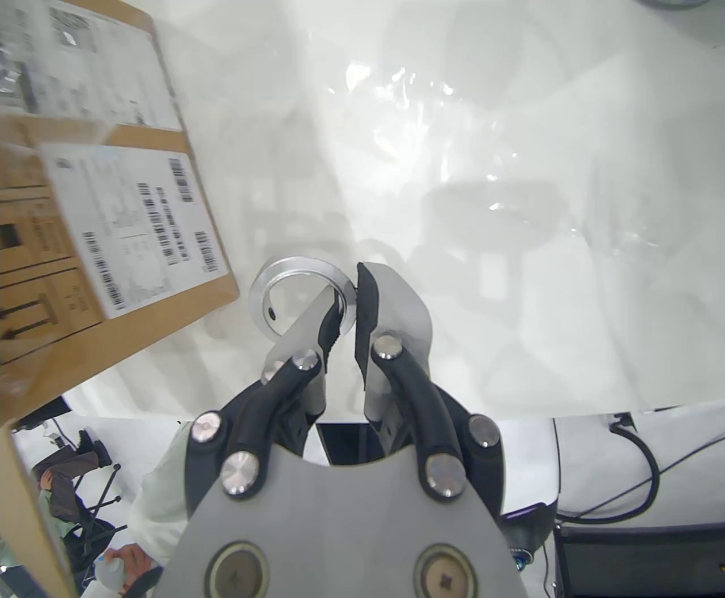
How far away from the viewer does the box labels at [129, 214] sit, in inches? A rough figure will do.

roughly 7in

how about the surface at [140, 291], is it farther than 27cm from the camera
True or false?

false

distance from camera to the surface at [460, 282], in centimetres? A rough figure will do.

roughly 17cm

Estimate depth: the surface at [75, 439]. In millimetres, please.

roughly 2448mm

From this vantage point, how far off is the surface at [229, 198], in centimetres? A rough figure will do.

roughly 22cm

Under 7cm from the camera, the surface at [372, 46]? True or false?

false

